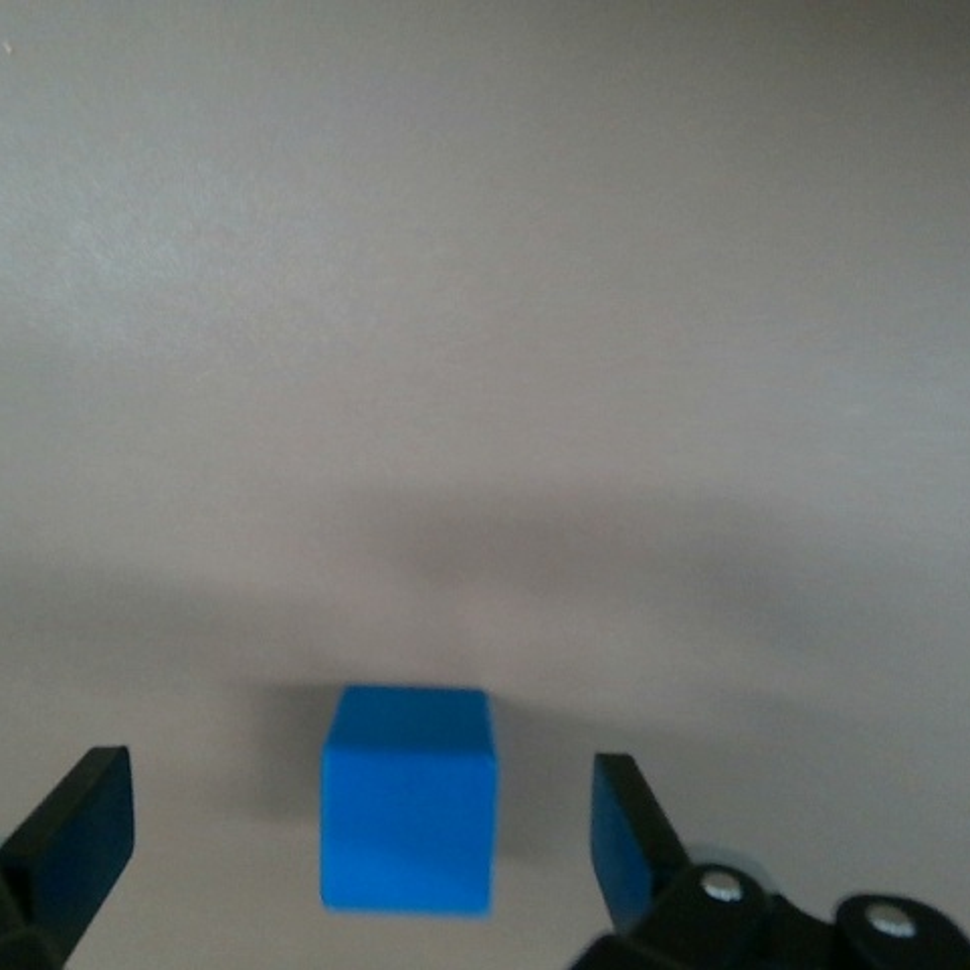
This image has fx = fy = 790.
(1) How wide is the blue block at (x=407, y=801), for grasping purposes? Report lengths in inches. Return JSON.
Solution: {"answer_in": 2.0}
